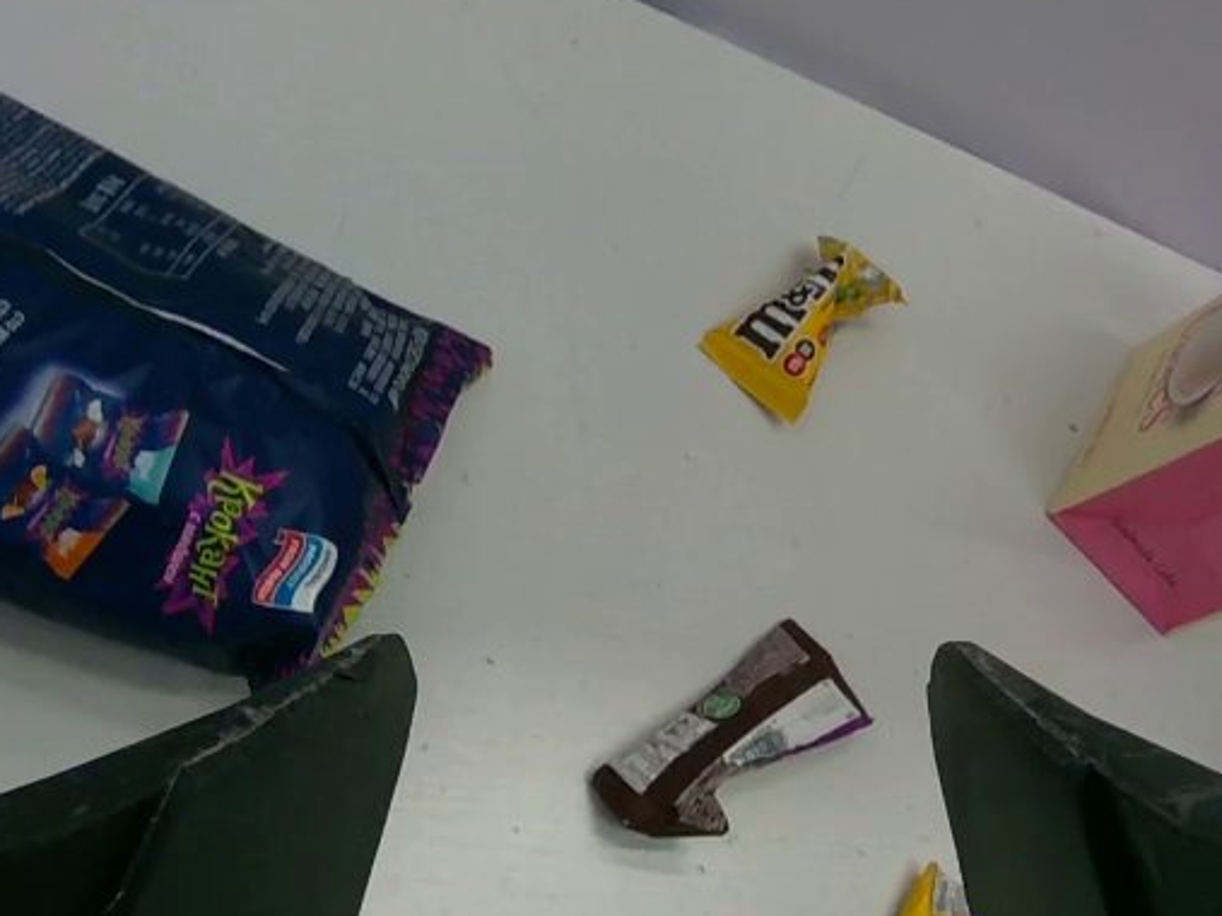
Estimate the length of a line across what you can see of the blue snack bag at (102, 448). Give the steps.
True size ≈ 15.7 cm
Edges: (22, 604), (223, 214)
Size in the image = √((223 - 22)² + (604 - 214)²) = 439 px
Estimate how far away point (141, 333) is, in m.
0.29
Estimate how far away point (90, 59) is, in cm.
40.2
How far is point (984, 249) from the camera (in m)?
0.65
